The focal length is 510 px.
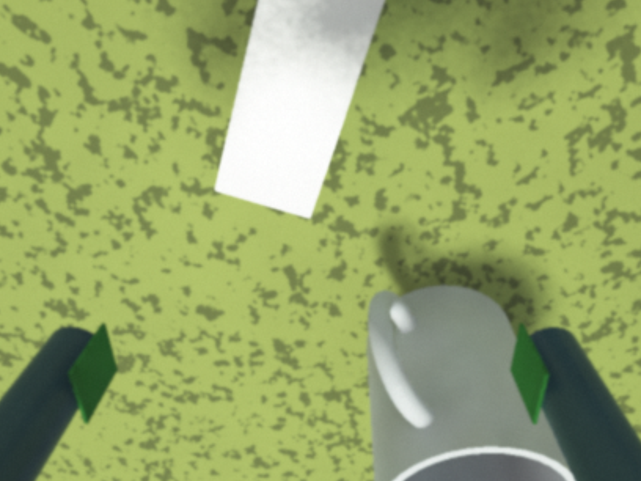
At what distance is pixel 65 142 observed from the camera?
237mm

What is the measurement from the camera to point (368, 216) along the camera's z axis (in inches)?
9.85

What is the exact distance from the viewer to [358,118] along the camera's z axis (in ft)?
0.74

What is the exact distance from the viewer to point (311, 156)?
0.644 ft

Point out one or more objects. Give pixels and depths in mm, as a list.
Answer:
- block [299,73]: 180 mm
- mug [459,418]: 197 mm

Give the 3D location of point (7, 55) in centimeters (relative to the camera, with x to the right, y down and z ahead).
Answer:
(-13.1, -7.7, 21.8)

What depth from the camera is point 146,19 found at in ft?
0.68

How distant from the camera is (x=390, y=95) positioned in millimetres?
219

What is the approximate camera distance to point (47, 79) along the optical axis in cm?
22.2

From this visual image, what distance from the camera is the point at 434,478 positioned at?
260 millimetres

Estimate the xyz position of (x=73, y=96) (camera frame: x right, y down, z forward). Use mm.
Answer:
(-107, -63, 226)
